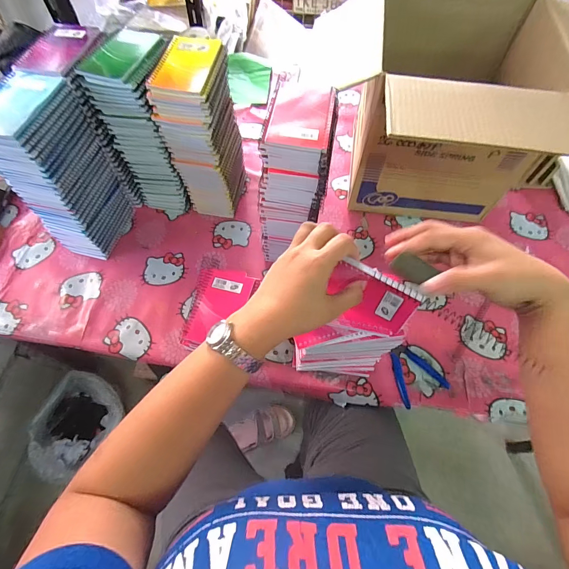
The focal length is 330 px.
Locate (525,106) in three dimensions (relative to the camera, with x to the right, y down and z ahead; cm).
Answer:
(31.2, -23.1, 43.3)

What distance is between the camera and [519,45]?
648mm

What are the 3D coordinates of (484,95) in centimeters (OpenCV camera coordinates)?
(26.5, -25.1, 44.4)

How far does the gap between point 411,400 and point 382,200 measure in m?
0.388

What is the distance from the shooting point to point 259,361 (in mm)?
315

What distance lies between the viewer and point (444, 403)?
55.1 centimetres

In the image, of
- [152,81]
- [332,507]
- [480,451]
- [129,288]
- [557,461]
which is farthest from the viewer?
[480,451]

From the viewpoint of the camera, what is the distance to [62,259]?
680mm

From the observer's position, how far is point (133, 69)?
20.04 inches

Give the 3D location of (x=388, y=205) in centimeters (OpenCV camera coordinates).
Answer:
(21.8, -16.4, 70.0)

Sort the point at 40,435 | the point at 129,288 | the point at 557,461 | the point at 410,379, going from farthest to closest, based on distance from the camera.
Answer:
the point at 40,435 > the point at 129,288 > the point at 410,379 > the point at 557,461

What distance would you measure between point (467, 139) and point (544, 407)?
30.2 cm

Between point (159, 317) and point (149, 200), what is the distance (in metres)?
0.271

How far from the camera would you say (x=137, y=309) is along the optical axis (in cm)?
62.9

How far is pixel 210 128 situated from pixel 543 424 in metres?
0.573

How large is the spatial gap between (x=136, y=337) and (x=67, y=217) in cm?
23.7

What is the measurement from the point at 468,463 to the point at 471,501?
0.109 metres

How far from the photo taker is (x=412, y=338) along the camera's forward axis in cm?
60.1

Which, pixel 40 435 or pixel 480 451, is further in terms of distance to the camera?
pixel 480 451

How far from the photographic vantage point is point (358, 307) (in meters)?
0.391

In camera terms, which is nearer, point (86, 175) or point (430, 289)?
point (430, 289)

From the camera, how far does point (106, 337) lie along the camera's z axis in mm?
600

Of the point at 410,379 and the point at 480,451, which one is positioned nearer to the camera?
the point at 410,379
